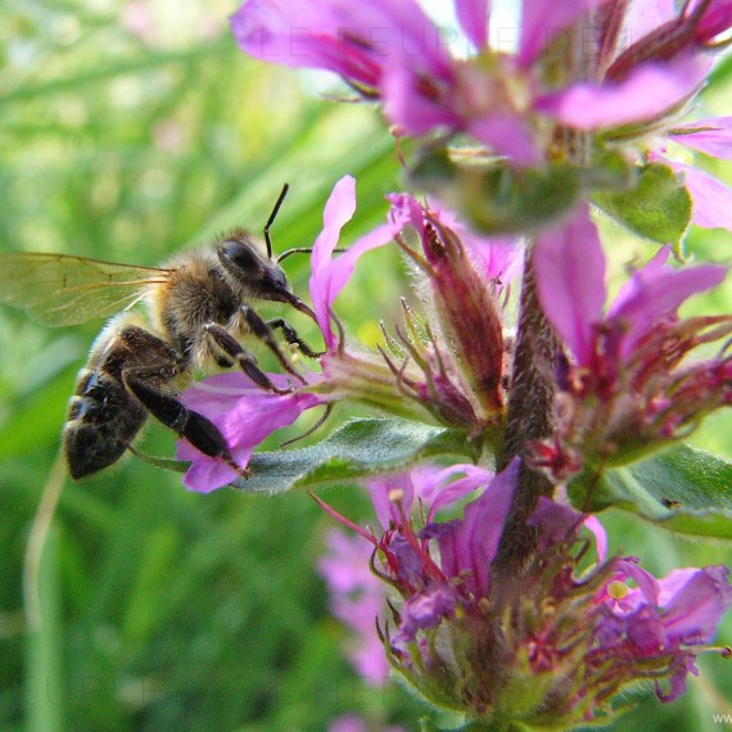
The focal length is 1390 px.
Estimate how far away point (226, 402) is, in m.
0.061
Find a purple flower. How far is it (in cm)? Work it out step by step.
Position in the image: (262, 405)
Edges: (198, 489), (352, 179)
Span in the image = sqrt((352 - 198)**2 + (489 - 179)**2) = 346 px
Physical span ~ 1.5 cm
Depth = focal length * physical span / span in the image = 1390 * 1.5 / 346 = 6.0 cm
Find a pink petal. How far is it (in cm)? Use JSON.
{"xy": [626, 96], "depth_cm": 4.1}
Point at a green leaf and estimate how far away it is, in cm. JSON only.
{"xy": [353, 455], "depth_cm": 5.6}
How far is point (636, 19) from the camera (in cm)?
5.7
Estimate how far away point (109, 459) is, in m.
0.070
